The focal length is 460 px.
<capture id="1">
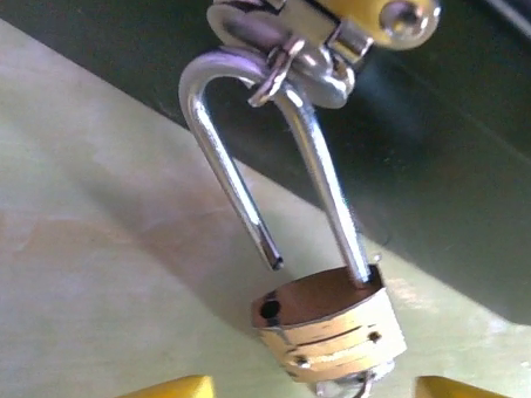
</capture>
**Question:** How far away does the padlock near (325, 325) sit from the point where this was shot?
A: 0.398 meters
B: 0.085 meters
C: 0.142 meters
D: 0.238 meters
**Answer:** B

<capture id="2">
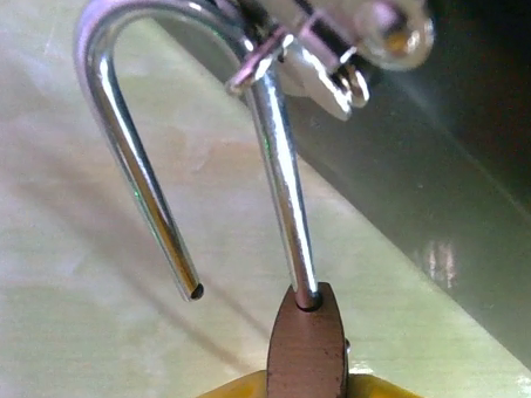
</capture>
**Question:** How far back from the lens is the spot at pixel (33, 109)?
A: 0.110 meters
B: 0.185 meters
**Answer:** A

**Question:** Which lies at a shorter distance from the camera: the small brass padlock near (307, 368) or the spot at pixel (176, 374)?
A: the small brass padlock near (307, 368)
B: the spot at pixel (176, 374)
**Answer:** A

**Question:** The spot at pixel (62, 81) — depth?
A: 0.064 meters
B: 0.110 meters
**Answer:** B

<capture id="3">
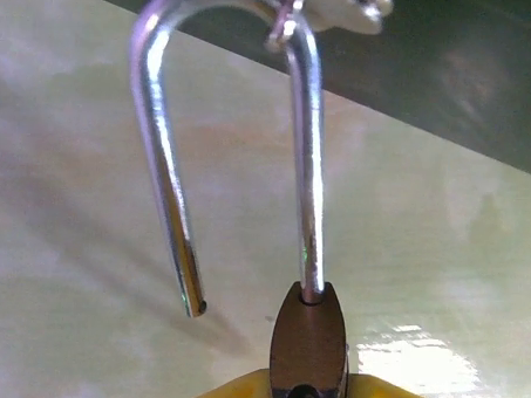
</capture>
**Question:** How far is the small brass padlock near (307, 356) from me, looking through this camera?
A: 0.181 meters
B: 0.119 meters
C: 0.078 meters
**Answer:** C

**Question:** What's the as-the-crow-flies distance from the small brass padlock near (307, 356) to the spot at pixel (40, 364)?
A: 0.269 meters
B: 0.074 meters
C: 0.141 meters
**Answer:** B

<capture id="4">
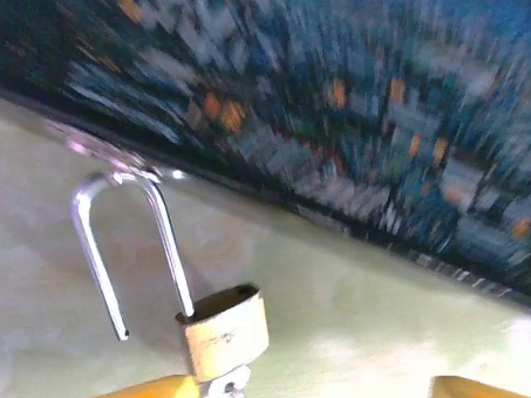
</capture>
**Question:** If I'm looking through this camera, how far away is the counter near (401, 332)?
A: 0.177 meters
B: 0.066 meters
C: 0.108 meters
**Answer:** A

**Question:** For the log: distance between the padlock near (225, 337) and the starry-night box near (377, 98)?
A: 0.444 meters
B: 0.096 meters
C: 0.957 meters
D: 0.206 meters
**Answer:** B

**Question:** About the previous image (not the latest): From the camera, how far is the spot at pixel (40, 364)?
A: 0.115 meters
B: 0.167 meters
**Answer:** A

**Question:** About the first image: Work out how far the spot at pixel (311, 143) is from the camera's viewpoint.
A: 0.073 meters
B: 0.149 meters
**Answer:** A

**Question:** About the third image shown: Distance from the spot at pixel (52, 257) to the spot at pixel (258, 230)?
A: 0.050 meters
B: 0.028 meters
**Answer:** A

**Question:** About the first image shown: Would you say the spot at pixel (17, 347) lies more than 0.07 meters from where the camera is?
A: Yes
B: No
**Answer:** A

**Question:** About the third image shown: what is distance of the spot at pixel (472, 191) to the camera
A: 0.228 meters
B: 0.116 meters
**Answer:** B

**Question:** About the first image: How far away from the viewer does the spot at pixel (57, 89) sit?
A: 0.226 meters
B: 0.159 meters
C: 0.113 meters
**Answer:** C

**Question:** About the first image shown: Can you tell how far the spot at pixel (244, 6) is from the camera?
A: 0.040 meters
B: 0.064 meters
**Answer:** B

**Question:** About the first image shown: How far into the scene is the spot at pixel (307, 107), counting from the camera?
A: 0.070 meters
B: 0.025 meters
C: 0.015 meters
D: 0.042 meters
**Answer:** A

